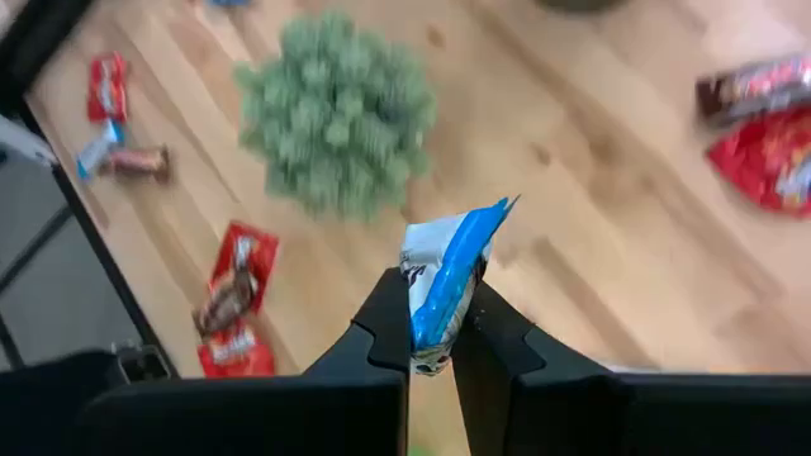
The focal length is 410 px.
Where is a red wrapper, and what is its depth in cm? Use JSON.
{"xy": [108, 65], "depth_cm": 49.0}
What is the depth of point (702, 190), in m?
0.303
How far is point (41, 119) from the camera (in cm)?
54.5
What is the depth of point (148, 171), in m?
0.456
